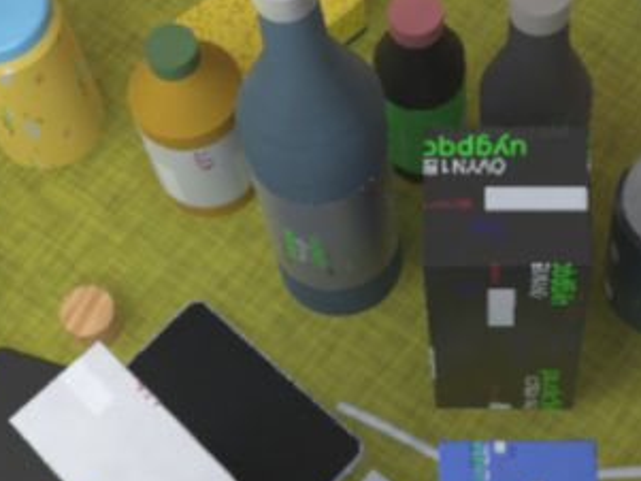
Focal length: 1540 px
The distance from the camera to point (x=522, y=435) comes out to 88.3 centimeters.
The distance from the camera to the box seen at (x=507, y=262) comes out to 71.0 centimeters.
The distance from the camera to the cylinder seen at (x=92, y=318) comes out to 91.2 centimeters.
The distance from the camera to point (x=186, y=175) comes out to 91.2 centimeters.
